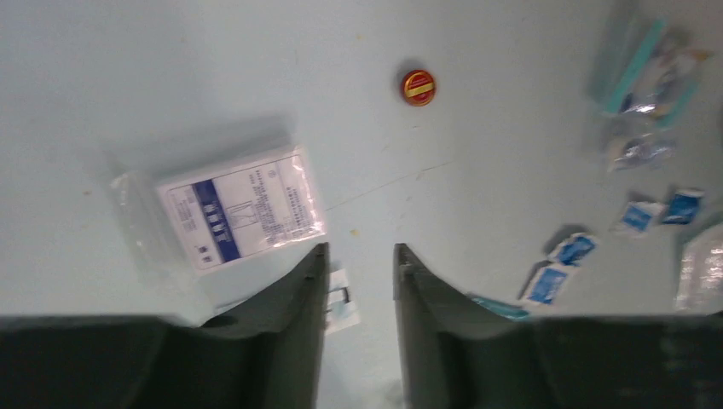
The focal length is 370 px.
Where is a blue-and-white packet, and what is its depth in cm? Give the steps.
Pixel: (684, 206)
Opposite edges: (675, 224), (692, 189)
Size in pixels = √((692 - 675)² + (224 - 189)²) = 39 px
Real size ≈ 4.1 cm
Depth = focal length · real size / size in pixels = 370 · 4.1 / 39 = 38.9 cm
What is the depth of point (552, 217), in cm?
34.7
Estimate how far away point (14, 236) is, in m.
0.231
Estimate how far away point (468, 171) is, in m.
0.306
